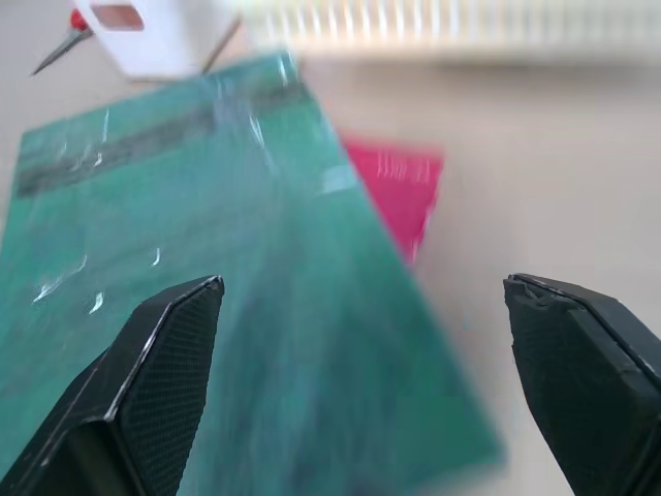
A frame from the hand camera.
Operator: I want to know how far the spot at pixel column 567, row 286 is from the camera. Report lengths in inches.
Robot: approx. 3.2 in
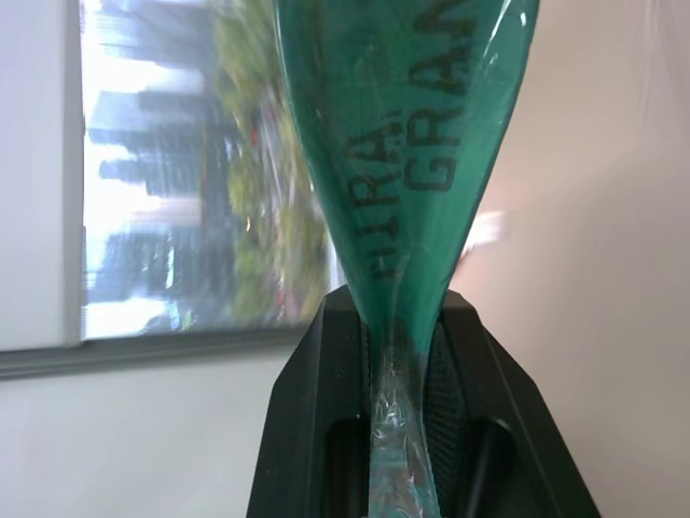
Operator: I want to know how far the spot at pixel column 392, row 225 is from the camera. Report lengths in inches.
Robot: approx. 2.7 in
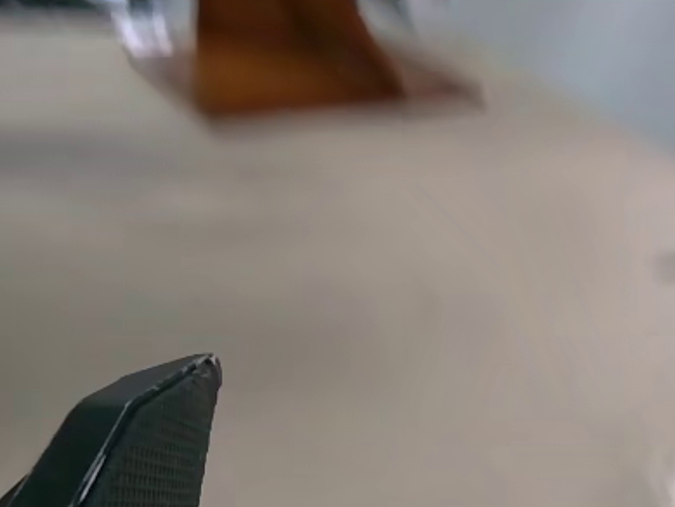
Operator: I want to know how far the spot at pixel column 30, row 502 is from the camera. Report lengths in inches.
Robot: approx. 2.5 in
